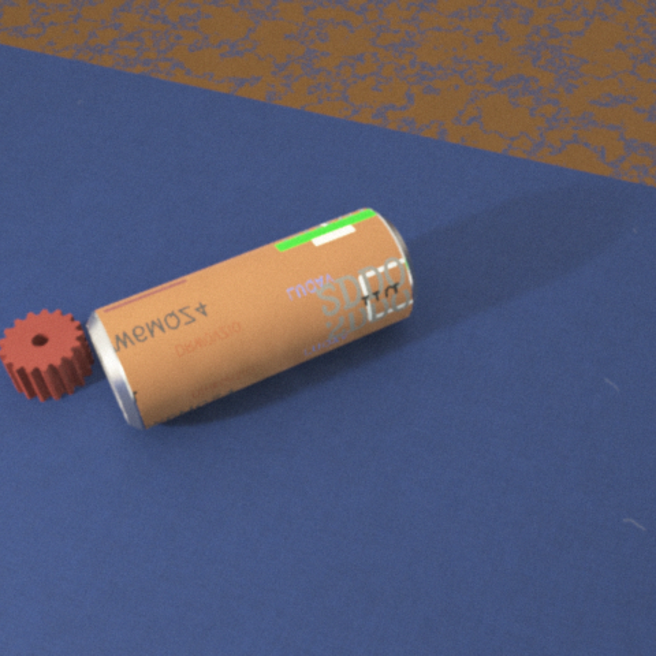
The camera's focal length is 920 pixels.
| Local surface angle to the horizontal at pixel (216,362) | 67 deg |
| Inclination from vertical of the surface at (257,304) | 58 deg |
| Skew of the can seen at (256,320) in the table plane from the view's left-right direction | 27 deg |
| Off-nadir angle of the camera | 41 deg |
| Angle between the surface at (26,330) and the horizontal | 1 deg |
